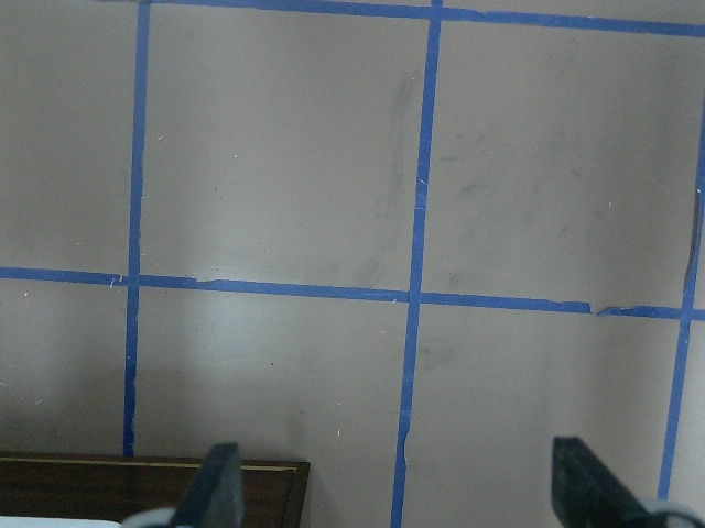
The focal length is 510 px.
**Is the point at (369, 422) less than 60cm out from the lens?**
Yes

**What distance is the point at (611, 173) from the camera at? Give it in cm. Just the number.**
43.5

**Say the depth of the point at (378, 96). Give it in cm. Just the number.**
43.0

